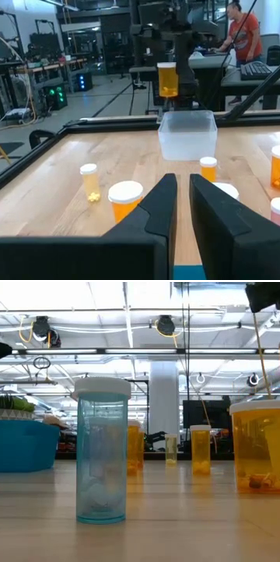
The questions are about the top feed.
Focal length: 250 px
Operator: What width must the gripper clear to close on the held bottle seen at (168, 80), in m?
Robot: 0.042
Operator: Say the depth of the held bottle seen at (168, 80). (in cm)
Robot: 53.5
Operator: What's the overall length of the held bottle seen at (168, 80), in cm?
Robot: 7.8
